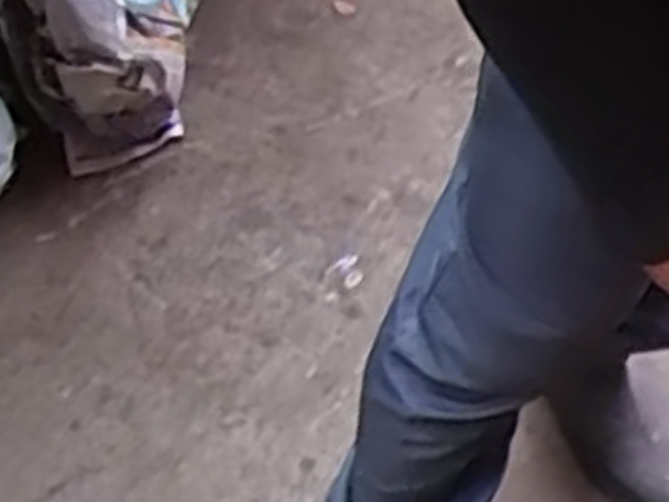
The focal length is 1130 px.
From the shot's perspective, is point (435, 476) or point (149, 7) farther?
point (149, 7)

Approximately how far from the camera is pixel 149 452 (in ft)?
3.602

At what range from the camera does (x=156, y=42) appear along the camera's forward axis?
114.7 centimetres

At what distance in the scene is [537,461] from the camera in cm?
108.3

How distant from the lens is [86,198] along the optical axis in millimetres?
1230

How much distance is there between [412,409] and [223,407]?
42.6cm

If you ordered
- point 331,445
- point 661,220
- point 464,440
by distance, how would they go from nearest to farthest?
point 661,220
point 464,440
point 331,445

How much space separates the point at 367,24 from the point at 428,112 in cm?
14.6

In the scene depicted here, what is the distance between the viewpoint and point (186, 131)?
1.276 m

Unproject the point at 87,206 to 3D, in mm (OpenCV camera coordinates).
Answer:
(-272, -49, 1226)

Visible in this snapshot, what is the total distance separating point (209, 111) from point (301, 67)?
0.405 feet

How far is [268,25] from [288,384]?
1.522 feet

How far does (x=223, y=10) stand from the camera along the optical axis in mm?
1334

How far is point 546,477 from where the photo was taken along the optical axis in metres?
1.080

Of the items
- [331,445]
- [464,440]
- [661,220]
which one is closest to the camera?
[661,220]

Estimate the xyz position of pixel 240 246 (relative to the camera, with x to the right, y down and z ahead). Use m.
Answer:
(-0.102, -0.005, 1.217)

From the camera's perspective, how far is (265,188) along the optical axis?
1.252m

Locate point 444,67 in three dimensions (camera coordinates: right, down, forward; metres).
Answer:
(0.127, -0.215, 1.352)

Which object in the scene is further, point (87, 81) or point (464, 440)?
point (87, 81)

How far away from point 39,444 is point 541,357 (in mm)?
614

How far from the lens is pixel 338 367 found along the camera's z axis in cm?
115.2

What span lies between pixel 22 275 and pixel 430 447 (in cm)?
57.2

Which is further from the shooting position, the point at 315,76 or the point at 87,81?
the point at 315,76
